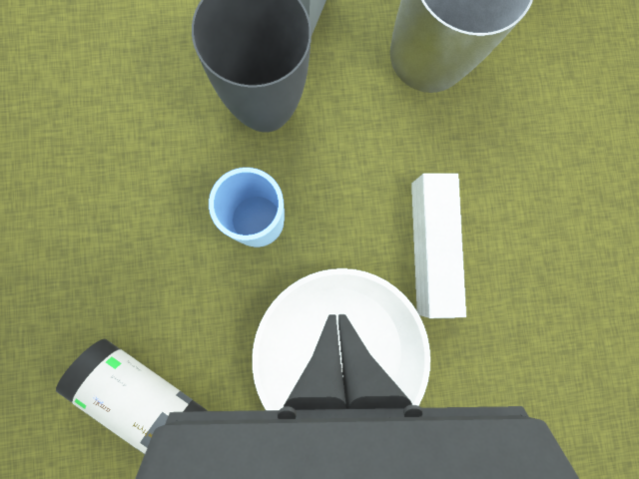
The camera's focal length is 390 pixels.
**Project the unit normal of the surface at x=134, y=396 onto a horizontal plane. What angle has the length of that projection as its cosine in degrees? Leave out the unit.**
60

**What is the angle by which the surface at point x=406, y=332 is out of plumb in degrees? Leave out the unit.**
36

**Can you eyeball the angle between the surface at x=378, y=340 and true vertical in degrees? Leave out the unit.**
90

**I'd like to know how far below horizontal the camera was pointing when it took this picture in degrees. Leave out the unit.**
83

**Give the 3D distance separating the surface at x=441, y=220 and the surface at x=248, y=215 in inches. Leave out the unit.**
6.5

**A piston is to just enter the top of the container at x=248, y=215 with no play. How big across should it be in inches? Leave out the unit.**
1.7

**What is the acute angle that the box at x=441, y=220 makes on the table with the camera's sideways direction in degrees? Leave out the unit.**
89

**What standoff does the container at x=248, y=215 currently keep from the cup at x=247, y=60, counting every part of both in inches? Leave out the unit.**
1.7

